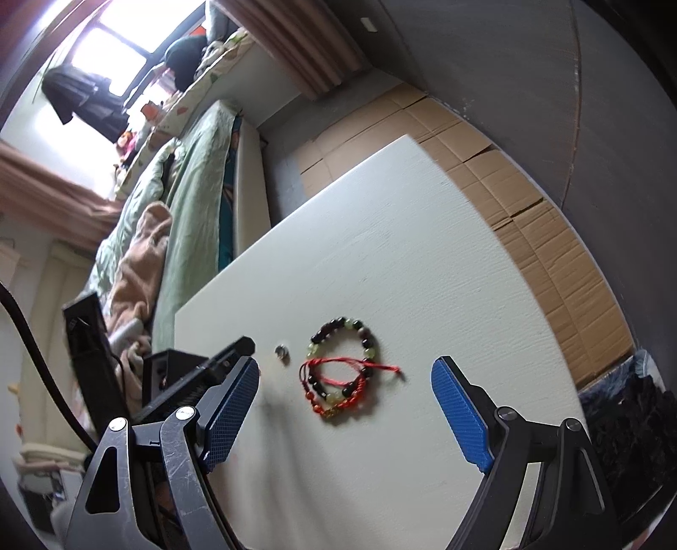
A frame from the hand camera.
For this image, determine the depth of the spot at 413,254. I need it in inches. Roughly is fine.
7 inches
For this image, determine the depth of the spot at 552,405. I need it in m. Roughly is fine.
0.11 meters
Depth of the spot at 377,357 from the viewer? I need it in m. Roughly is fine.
0.18 meters
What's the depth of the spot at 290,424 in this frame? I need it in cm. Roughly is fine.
20 centimeters
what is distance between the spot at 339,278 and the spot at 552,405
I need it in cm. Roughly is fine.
19 centimeters
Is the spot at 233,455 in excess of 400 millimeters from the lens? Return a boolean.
false
